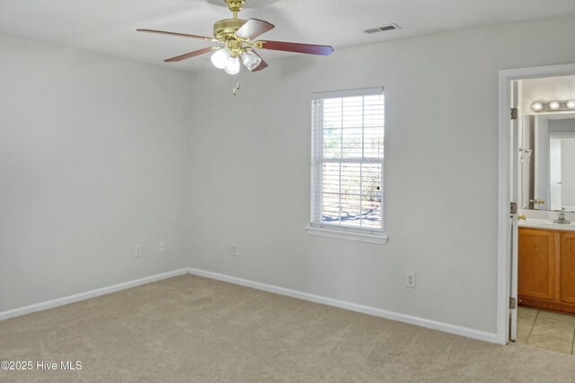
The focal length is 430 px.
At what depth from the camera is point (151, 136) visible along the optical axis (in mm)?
4746

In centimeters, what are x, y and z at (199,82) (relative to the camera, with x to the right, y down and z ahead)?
(-101, -126, 502)

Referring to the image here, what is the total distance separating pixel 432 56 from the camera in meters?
3.45

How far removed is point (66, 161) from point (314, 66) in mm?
2450

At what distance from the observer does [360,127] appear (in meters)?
3.86

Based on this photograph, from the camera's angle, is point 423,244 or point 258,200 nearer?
point 423,244

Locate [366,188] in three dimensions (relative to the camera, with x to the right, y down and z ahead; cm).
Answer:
(70, -2, 387)

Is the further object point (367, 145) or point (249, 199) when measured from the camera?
point (249, 199)

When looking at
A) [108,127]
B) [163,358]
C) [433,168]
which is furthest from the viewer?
[108,127]

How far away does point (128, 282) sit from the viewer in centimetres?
456

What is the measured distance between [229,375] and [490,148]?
2.43 m

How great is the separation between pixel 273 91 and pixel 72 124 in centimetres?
192

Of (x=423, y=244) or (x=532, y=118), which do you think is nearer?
(x=423, y=244)

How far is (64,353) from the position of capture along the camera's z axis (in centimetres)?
297

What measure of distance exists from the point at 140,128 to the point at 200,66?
0.94 meters

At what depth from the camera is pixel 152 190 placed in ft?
15.7

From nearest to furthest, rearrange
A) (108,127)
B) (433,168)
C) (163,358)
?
(163,358) < (433,168) < (108,127)

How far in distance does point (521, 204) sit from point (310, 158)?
8.02ft

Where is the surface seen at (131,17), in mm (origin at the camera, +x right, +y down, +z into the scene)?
(-1117, -1249, 3117)

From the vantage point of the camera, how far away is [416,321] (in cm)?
358

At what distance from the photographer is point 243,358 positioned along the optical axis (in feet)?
9.62

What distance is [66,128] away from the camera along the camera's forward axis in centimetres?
399

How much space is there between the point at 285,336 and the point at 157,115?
9.30ft
